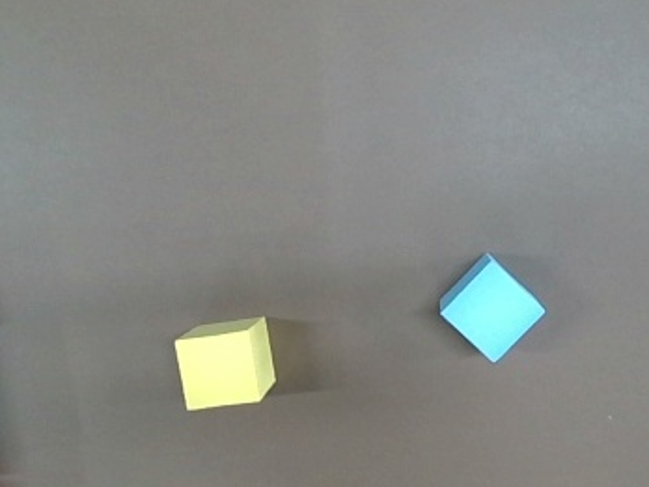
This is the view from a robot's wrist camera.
5 inches of clearance, enough for the yellow block at [224, 359]? yep
